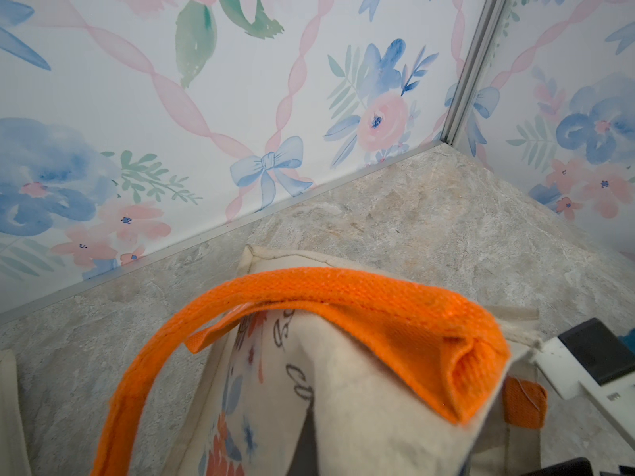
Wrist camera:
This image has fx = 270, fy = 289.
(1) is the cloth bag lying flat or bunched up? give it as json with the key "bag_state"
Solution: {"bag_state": "bunched up"}
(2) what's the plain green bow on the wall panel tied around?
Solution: the bow on the wall panel is blue, not green, and it sits where the pink ribbons meet.
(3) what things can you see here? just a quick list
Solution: cloth bag, stone-look surface, patterned wall panels, part of a black and white device
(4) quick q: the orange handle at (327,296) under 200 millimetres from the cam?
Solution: yep
